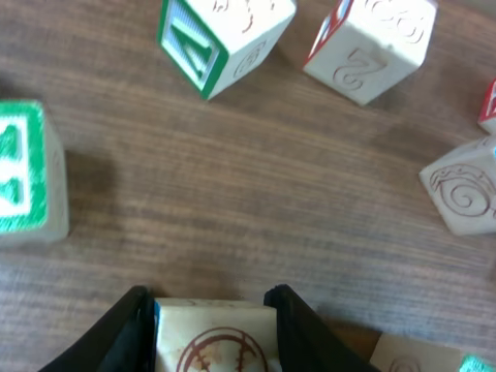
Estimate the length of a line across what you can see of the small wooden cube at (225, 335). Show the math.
True size ≈ 2.9 cm
Edges: (156, 335), (276, 335)
Size in the image = 276 - 156 = 120 px
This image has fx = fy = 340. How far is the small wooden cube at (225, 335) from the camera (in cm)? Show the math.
Depth = focal length × true size / size in the image = 340 × 2.9 / 120 = 8.2 cm
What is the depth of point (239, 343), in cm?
7.8
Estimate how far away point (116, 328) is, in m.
0.069
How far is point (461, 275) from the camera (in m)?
0.135
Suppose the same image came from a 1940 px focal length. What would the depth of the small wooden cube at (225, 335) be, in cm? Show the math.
Depth = focal length × true size / size in the image = 1940 × 2.9 / 120 = 46.9 cm
